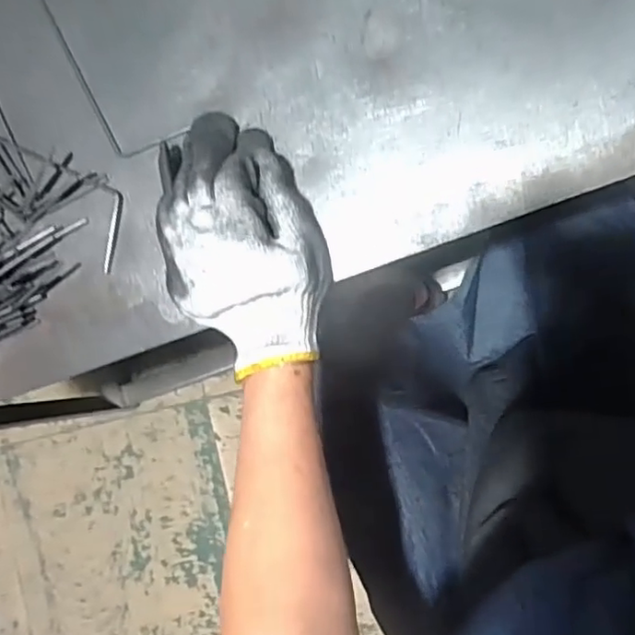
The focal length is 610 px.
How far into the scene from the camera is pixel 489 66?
0.389 metres

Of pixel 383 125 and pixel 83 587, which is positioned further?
pixel 83 587

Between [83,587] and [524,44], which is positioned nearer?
[524,44]

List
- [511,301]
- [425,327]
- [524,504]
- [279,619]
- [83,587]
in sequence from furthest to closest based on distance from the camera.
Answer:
[83,587], [425,327], [511,301], [524,504], [279,619]

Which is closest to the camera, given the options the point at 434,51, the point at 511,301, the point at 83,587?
the point at 434,51

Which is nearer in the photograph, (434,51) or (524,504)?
(524,504)

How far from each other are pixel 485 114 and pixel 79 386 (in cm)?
108.9

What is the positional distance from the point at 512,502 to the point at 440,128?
245 mm

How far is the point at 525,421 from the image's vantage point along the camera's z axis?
0.429m

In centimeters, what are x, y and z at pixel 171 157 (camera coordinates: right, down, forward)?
(-9.2, -10.3, 42.8)

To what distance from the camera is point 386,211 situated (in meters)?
0.408

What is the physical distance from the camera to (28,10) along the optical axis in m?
0.473

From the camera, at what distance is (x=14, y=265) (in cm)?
46.2

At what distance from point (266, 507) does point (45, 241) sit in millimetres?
263

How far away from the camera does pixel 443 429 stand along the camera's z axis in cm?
50.1

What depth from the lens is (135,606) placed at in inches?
48.35

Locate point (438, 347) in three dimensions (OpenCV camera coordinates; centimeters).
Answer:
(14.4, 3.8, 69.7)

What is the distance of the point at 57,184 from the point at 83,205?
23mm

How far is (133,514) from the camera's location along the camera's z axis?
1.240 meters

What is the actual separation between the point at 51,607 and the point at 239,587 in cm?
123.4

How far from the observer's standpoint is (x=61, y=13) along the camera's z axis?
0.466 m

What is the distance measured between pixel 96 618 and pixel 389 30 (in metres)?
1.296

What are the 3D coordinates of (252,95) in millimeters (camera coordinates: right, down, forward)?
(-39, -144, 428)
